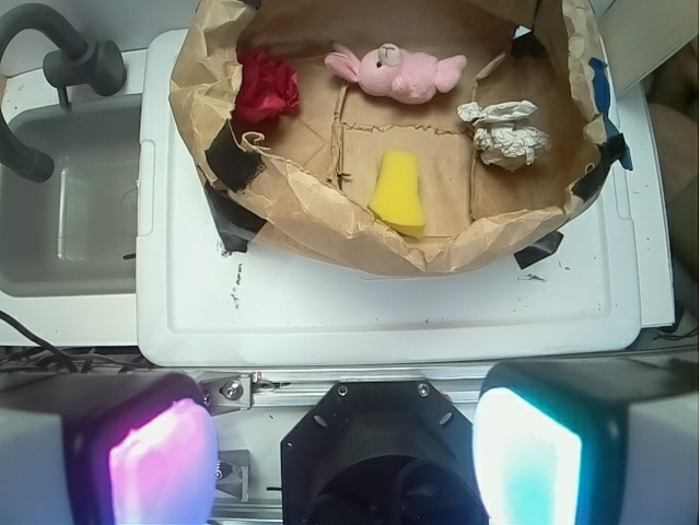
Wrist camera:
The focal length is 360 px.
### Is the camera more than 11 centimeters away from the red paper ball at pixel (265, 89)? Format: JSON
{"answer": true}

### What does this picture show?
A brown paper container on a white surface holds a pink plush toy, a yellow sponge-like piece and crumpled red and white items, with a grey sink to the left.

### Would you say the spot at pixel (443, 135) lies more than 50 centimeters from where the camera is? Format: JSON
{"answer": false}

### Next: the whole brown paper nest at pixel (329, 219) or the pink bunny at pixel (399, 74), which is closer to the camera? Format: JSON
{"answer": "whole brown paper nest"}

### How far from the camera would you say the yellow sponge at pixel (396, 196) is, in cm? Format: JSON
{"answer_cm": 25.9}

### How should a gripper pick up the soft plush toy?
Gently, around its body.

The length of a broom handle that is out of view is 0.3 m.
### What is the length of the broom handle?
The broom handle is 0.3 m long.

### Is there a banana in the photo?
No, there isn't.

